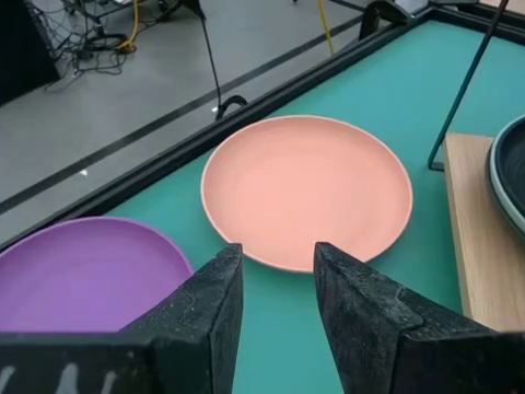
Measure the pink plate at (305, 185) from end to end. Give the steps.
Physical size ≈ 19.1 cm
Endpoints: (201, 194), (411, 194)
Size in the image = 411 − 201 = 210 px
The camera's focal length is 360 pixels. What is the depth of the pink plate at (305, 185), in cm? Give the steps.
Depth = focal length × physical size ÷ size in the image = 360 × 19.1 ÷ 210 = 32.7 cm
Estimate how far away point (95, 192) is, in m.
0.343
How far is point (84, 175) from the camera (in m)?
1.586
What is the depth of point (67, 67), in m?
2.201
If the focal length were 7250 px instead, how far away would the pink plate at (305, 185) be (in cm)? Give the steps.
Depth = focal length × physical size ÷ size in the image = 7250 × 19.1 ÷ 210 = 659.4 cm
